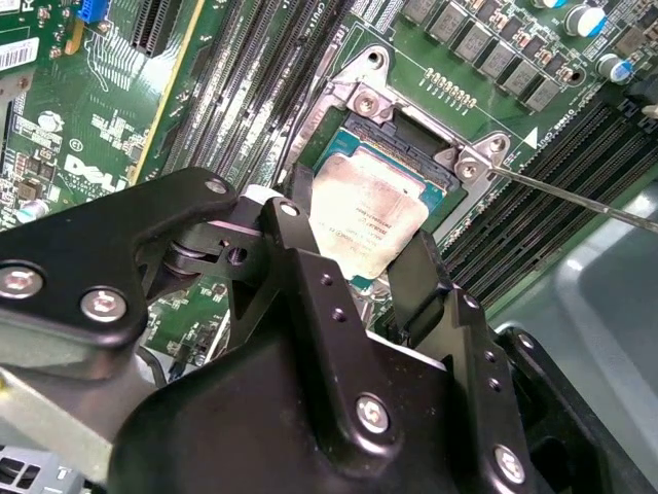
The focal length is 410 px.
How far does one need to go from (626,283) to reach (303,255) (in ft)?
0.45

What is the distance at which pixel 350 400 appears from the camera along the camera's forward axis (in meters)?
0.06

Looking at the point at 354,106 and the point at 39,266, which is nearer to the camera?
the point at 39,266

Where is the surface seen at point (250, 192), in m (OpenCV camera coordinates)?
(-0.024, -0.016, 0.125)

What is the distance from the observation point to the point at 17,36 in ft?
0.34

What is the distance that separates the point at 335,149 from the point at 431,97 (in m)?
0.04

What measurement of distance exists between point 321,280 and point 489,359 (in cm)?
4.5

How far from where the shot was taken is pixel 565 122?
14.8 cm

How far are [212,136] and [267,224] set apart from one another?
0.06m

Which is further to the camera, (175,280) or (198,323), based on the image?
(198,323)

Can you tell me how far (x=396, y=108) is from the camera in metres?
0.14

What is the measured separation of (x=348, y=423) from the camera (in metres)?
0.06

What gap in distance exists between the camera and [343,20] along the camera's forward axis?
0.431ft

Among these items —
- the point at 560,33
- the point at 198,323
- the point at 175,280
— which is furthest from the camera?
the point at 198,323

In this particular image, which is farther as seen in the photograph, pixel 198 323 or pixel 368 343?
pixel 198 323

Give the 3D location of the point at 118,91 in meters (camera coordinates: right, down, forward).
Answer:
(-0.076, -0.056, 0.148)

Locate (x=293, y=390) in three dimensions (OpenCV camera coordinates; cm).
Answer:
(-0.6, 2.5, 6.9)

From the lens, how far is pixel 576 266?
17.7 centimetres

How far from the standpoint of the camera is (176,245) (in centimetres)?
10.3

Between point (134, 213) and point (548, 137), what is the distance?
14.4 cm

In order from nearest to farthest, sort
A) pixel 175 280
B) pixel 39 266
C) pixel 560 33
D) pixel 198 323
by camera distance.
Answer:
pixel 39 266 → pixel 175 280 → pixel 560 33 → pixel 198 323

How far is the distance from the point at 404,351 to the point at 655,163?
133 millimetres

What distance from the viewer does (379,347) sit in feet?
0.29
